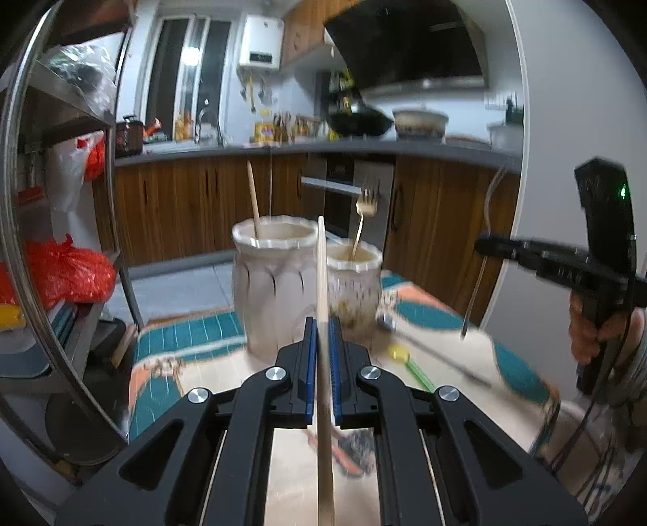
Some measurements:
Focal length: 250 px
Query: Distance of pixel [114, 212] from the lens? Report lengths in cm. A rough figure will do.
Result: From where the picture was taken, pixel [114, 212] is about 56 centimetres away.
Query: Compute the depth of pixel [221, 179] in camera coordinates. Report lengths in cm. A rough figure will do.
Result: Relative to the camera, pixel [221, 179] sits at a depth of 141 centimetres.
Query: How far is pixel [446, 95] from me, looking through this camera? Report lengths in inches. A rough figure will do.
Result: Pixel [446, 95] is at a depth of 37 inches.
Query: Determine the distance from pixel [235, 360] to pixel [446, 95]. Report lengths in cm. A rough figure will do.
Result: The distance of pixel [235, 360] from pixel [446, 95] is about 142 centimetres.
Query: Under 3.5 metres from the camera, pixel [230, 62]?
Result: Yes
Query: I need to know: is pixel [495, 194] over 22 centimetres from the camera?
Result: Yes
